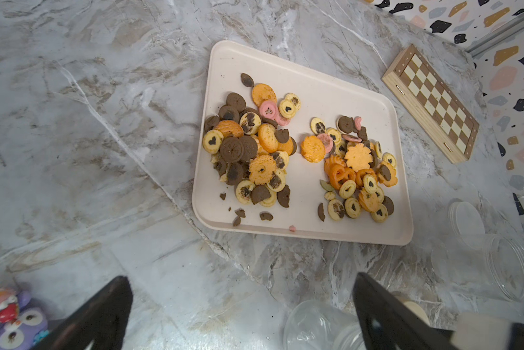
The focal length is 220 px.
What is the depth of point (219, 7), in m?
0.37
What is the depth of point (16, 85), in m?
0.24
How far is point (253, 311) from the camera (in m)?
0.27
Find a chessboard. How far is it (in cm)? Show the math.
Pixel: (416, 85)
Edges: (395, 59), (471, 150)
Size in the image = √((471 - 395)² + (150 - 59)²) = 119 px
True size ≈ 24.8 cm
Distance from the camera = focal length × true size / size in the image = 220 × 24.8 / 119 = 45.8 cm
